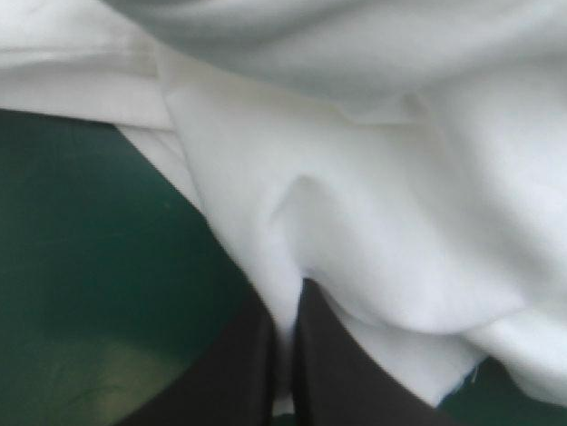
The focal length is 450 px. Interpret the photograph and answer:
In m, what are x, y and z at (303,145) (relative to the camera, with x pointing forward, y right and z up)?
(0.103, 0.005, 0.016)

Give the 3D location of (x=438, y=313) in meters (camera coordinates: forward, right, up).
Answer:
(0.102, 0.035, -0.022)

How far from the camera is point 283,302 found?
4.14 inches

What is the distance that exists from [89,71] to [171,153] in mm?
27

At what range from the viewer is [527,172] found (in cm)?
9.5

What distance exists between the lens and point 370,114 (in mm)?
100

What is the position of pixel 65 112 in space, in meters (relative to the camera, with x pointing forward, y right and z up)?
(0.113, -0.055, 0.026)

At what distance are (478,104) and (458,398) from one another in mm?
81

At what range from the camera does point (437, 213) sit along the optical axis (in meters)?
0.10

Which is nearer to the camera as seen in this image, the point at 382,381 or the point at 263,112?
the point at 382,381

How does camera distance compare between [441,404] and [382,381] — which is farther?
[441,404]

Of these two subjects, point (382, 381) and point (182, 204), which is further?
point (182, 204)

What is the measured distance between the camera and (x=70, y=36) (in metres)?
0.10

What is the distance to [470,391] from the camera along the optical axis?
128mm

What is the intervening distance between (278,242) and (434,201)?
0.121 feet

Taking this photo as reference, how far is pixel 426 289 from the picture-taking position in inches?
4.02

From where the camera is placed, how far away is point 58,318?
11.9 centimetres

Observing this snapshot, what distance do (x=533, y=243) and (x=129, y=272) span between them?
3.79 inches

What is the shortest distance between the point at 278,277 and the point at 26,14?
0.284 feet

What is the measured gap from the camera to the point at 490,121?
0.09 meters

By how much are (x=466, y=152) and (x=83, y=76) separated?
92 mm
